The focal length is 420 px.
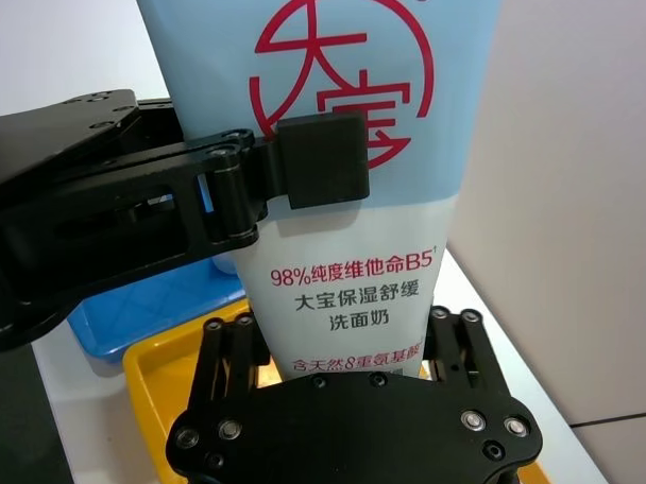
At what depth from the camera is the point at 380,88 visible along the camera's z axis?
82mm

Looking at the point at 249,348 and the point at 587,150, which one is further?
the point at 587,150

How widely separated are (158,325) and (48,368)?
11.7 centimetres

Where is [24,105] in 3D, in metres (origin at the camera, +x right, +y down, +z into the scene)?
(-0.357, -0.164, 0.496)

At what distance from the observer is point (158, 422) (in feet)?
1.032

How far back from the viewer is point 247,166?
8.2 cm

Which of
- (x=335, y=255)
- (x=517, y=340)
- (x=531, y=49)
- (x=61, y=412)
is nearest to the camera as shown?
(x=335, y=255)

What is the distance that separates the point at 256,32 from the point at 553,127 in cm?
42.3

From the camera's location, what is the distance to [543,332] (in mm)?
506

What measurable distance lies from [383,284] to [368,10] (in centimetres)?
6.4

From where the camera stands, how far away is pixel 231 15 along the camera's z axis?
7.4cm

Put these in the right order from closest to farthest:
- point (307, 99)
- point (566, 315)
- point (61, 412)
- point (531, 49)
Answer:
point (307, 99), point (61, 412), point (531, 49), point (566, 315)

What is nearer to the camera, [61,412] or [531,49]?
[61,412]

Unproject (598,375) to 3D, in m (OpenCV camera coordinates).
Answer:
(0.305, 0.148, 0.457)

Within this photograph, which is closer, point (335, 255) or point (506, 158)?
point (335, 255)

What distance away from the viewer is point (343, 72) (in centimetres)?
8.0

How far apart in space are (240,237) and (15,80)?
590 mm

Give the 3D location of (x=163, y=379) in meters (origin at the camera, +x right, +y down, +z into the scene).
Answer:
(-0.154, 0.132, 0.399)

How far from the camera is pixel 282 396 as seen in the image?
0.118m

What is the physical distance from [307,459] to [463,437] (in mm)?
40

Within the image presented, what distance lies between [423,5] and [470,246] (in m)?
0.525

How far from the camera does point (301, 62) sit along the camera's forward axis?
0.079 metres

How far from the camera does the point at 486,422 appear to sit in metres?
0.109
